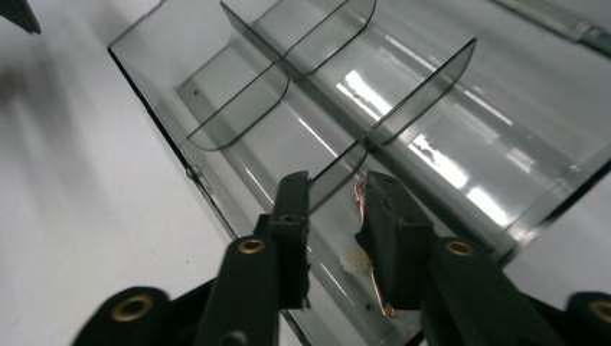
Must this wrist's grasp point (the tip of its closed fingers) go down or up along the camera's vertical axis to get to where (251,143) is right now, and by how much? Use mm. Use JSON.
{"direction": "up", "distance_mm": 24}

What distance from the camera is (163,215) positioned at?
16.8 centimetres

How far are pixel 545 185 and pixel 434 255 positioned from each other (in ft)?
0.296

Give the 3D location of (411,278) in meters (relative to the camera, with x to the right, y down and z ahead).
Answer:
(0.024, 0.024, 0.070)

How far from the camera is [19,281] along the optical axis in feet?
0.590

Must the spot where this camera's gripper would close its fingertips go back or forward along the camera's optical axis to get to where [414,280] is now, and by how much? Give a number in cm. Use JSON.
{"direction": "back", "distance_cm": 4.2}

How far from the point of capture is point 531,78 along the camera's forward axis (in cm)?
13.8

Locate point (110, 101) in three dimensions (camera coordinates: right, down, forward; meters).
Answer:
(-0.130, -0.049, 0.209)

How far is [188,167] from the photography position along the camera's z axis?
119 millimetres

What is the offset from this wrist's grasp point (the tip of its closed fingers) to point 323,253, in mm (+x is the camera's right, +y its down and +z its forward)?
(-1, 26, 25)

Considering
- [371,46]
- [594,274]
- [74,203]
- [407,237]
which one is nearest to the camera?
[407,237]

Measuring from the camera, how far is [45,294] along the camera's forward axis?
17.2 cm

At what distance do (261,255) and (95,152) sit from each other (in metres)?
0.184

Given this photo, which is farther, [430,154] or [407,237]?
[430,154]

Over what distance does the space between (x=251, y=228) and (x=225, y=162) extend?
0.132ft

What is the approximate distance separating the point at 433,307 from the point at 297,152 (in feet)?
0.343

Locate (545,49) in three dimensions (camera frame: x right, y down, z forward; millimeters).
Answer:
(110, -57, 142)

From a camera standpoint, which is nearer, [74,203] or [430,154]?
[430,154]

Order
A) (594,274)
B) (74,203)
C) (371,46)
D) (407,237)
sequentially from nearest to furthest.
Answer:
(407,237), (594,274), (371,46), (74,203)

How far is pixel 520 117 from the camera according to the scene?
133mm

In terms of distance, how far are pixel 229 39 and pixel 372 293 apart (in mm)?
167

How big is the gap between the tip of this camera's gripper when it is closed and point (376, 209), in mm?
30

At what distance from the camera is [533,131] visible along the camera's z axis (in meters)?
0.130

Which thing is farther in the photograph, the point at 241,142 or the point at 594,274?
the point at 241,142

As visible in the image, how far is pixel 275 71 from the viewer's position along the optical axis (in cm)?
17.6

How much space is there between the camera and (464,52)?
0.418ft

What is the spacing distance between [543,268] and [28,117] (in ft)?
1.055
